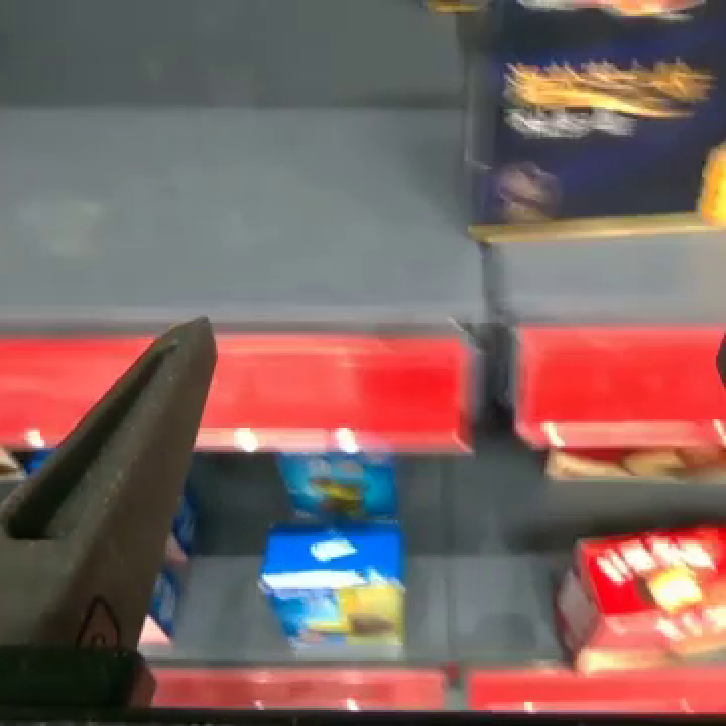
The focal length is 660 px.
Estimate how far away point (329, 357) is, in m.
0.224
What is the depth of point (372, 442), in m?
0.240
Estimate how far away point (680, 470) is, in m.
0.629
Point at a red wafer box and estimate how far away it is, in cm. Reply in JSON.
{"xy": [672, 595], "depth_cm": 45.9}
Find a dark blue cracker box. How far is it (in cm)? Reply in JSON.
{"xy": [331, 565], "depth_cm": 46.0}
